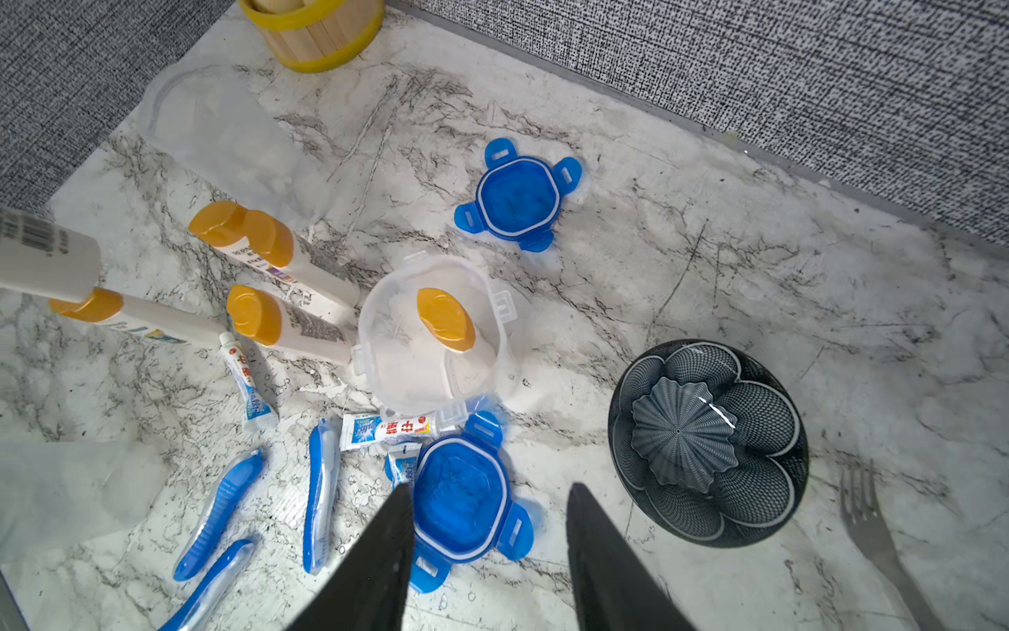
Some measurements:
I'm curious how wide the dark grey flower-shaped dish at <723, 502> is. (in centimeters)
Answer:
11.5 centimeters
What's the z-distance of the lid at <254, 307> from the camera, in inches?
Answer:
9.0 inches
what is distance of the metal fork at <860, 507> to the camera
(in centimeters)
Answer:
24.8 centimeters
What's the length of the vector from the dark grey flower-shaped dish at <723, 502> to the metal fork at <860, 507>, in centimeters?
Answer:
10.7 centimeters
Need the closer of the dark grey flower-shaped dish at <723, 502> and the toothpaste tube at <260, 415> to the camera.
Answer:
the dark grey flower-shaped dish
